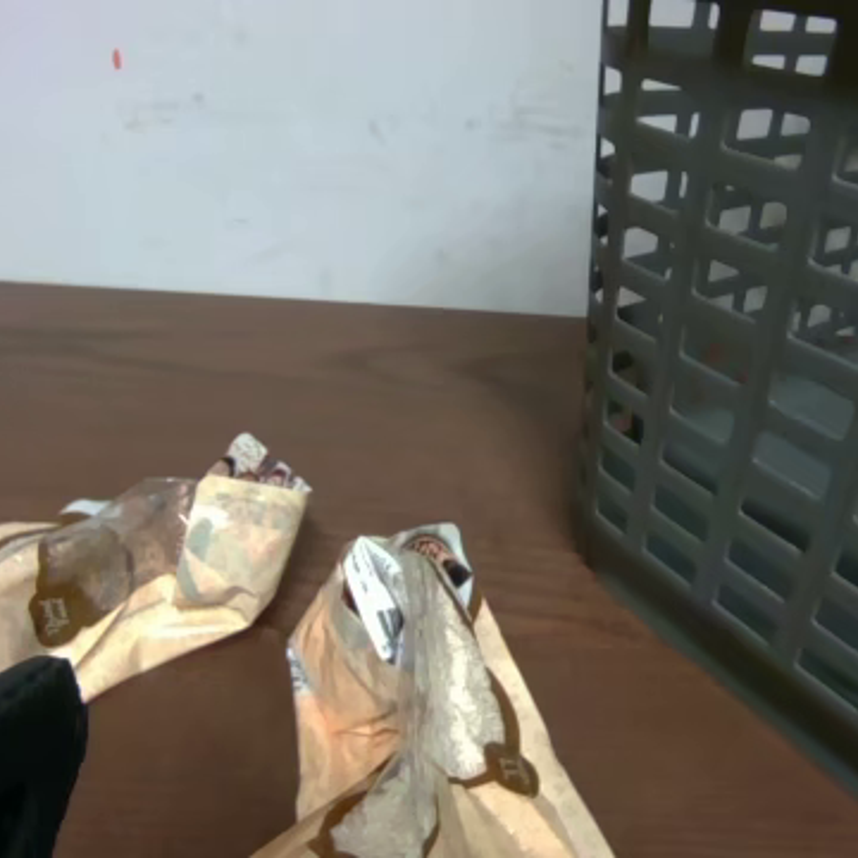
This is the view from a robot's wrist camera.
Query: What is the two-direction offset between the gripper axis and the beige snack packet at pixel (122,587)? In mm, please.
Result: left: 127, then down: 115
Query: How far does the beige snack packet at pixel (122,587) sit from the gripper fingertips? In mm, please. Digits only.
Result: 243
